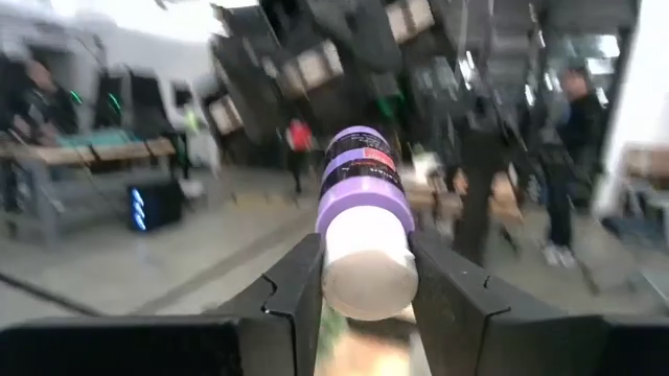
> Before I pick it up, is the purple paint bottle located at (x=366, y=218) wider than 70 mm?
No
> Checking: how far is the white cap located at (x=370, y=276) from my camera right now?
89 mm
> camera to the purple paint bottle located at (x=366, y=218) distance pls
97 mm
> How distant is the white cap located at (x=370, y=276) from the purple paint bottle located at (x=366, y=218)?
17 mm
